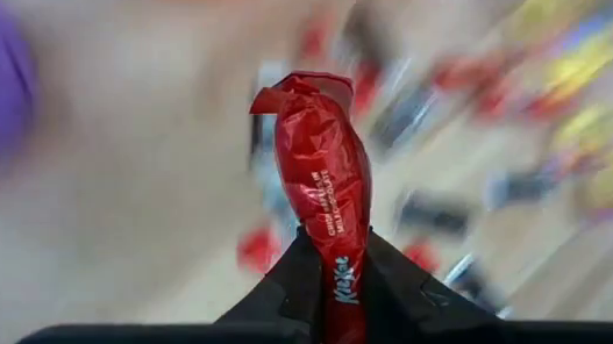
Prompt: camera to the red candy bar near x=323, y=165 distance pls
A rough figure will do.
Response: 3 in.

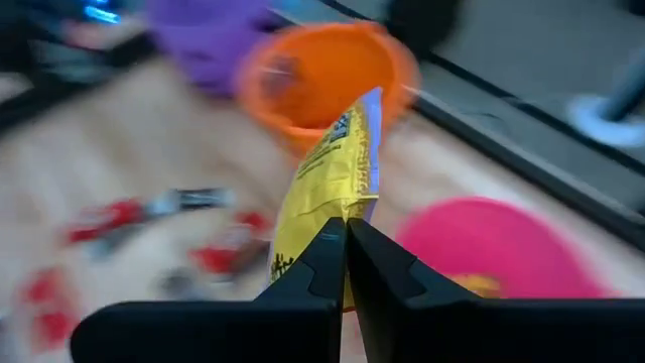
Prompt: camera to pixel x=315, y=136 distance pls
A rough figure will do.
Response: 11 in.

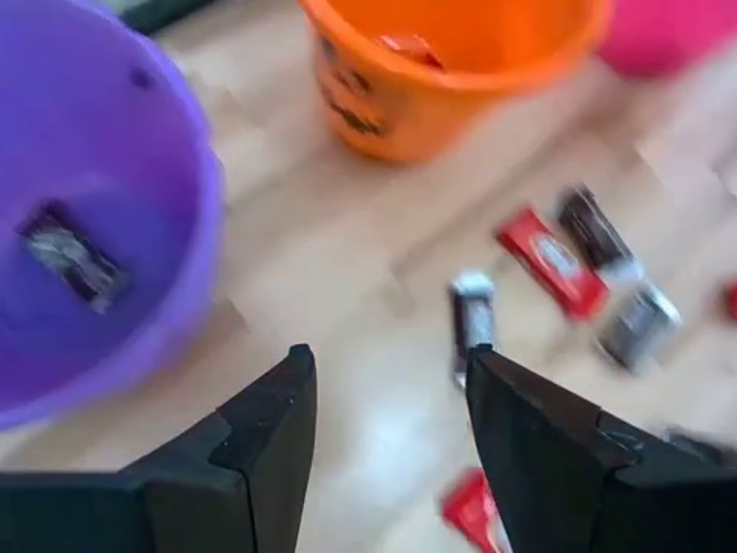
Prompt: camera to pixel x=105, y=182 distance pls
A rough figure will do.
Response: 12 in.

